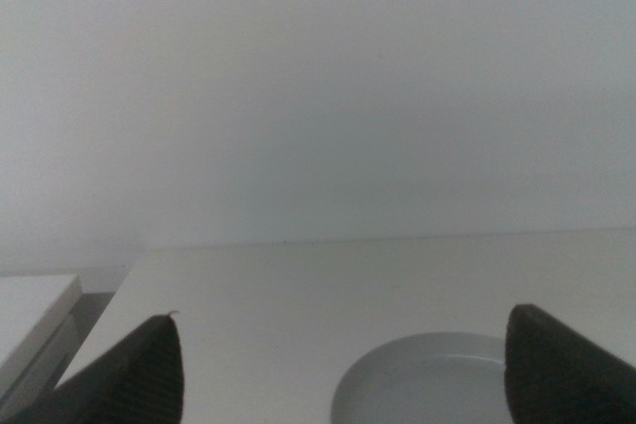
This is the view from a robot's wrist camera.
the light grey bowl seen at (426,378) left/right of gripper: right
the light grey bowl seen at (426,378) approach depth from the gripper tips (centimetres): 24.0
